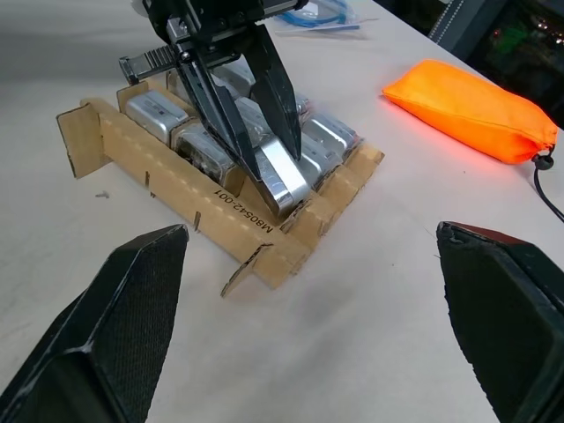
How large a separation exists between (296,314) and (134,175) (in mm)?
158

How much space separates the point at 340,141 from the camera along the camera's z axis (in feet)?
0.91

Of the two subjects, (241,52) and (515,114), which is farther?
(515,114)

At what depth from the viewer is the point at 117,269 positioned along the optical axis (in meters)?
0.07

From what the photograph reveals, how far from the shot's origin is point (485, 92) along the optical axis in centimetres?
39.8

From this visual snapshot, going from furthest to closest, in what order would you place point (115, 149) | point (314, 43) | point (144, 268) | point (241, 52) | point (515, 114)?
point (314, 43) → point (515, 114) → point (115, 149) → point (241, 52) → point (144, 268)

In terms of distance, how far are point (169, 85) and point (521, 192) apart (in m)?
0.41

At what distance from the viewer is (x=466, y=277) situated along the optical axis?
0.268ft

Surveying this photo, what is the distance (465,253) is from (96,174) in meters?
0.25

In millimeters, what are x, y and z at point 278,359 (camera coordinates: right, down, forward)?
(0, 89, 205)

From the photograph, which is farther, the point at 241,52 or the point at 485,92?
the point at 485,92

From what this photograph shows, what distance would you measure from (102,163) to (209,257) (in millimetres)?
110

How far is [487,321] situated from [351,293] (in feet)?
0.60

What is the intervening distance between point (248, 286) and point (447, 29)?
831 mm

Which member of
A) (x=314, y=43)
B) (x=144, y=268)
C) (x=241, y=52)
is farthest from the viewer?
(x=314, y=43)

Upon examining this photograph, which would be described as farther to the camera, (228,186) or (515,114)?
(515,114)

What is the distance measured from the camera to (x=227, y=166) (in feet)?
0.73

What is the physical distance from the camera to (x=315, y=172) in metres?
0.25

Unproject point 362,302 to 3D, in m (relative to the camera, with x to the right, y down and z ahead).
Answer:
(0.060, 0.067, 0.248)

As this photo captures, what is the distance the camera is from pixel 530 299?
0.06 meters

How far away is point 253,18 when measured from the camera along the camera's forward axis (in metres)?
0.18

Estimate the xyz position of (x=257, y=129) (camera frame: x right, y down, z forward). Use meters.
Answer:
(-0.013, -0.054, 0.239)

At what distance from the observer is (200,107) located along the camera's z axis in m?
0.18
